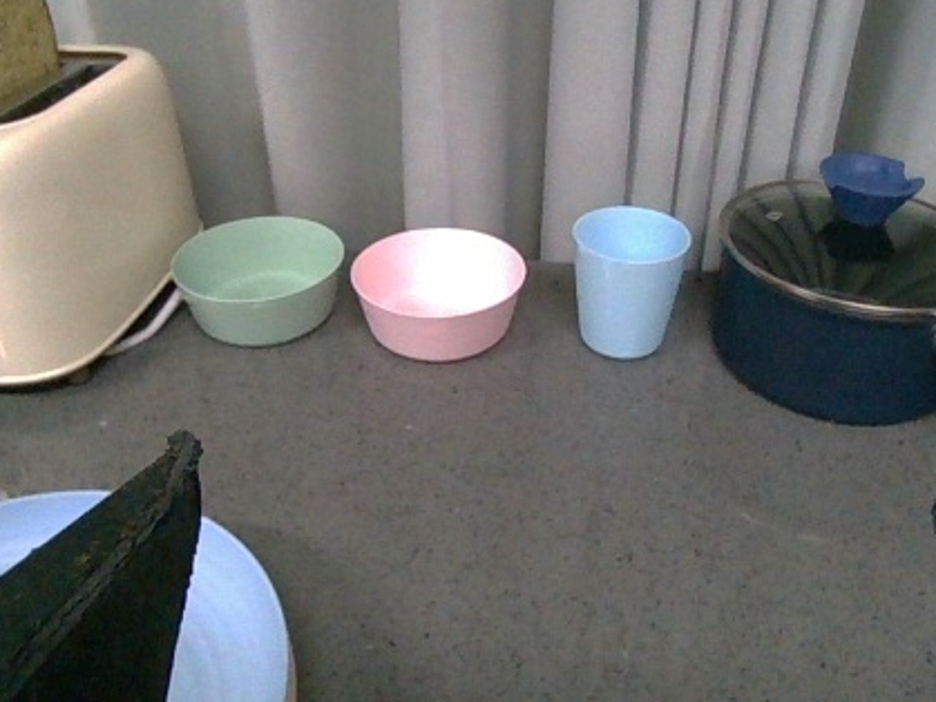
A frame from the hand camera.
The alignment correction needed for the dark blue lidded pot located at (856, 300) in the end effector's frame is 19.6 cm right and 18.9 cm down.
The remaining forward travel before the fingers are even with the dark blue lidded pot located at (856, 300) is 34.6 cm.
